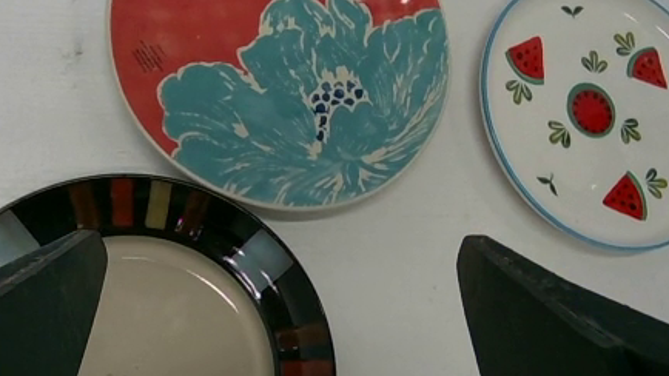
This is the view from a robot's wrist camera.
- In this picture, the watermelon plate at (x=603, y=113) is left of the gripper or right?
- Right
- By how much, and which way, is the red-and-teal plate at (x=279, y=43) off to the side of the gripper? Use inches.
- 0.4 inches to the left
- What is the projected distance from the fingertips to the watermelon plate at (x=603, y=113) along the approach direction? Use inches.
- 9.1 inches
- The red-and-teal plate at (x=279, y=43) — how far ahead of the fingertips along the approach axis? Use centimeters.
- 22.5 centimeters
